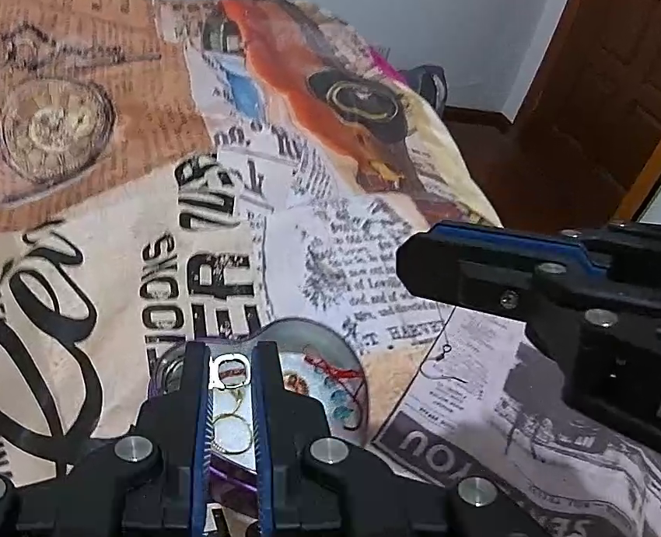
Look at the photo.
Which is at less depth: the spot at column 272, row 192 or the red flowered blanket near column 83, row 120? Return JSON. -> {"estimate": null}
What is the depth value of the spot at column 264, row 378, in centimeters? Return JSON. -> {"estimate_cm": 10.6}
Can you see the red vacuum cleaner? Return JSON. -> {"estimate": false}
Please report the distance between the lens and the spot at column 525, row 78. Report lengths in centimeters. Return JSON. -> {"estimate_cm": 203.8}
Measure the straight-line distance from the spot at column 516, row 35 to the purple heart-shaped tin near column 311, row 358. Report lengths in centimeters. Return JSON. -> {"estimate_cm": 216.7}
